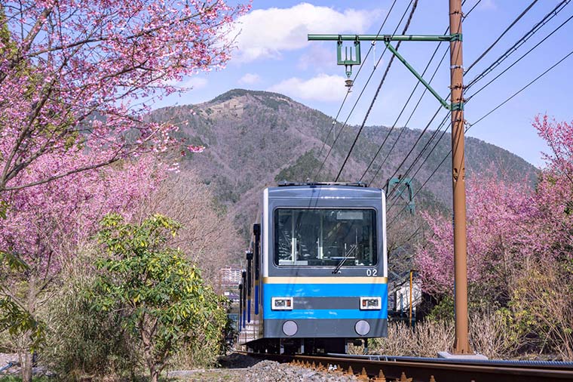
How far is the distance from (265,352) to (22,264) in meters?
12.9

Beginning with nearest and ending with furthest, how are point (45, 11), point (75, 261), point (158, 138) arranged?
point (45, 11) → point (158, 138) → point (75, 261)

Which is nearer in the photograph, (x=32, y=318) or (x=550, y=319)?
(x=32, y=318)

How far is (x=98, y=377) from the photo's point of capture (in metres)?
12.7

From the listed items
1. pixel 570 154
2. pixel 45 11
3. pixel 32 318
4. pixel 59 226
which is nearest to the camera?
pixel 32 318

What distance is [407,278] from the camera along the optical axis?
35.4 m

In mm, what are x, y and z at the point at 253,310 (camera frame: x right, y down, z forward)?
(-683, 2488, 14695)

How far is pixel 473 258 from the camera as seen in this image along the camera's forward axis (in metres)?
26.0

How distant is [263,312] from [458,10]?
21.2 ft

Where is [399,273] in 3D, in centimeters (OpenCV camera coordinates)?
(638, 464, 3969)

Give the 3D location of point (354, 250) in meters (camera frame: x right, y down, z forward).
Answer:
(1.23, 1.07, 12.77)

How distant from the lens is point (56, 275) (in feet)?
49.4

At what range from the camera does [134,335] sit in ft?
39.1

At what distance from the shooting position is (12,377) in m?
16.8

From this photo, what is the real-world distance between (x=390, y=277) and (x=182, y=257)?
90.7 feet

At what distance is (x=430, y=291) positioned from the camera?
2994cm

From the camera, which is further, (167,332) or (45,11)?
(167,332)

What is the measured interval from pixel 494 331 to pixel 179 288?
895 cm

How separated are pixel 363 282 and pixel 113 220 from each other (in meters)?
4.53

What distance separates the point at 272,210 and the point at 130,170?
21.6 ft

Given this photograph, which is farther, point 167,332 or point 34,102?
point 167,332

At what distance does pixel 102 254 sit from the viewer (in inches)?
515

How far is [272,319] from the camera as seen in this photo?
489 inches
